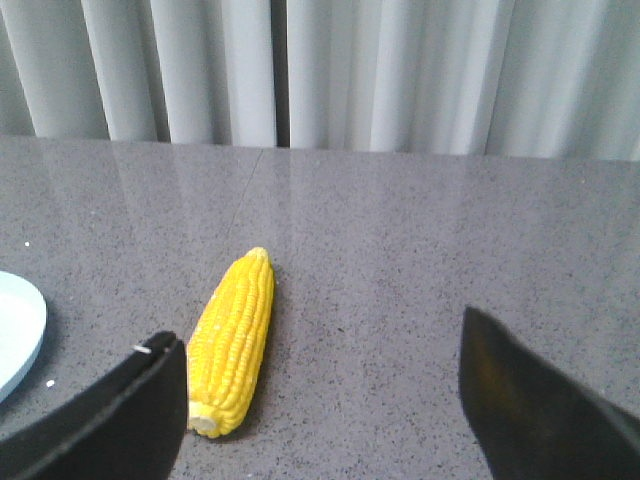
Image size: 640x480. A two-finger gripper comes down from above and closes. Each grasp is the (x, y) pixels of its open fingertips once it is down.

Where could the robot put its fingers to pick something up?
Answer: [[193, 325], [282, 328]]

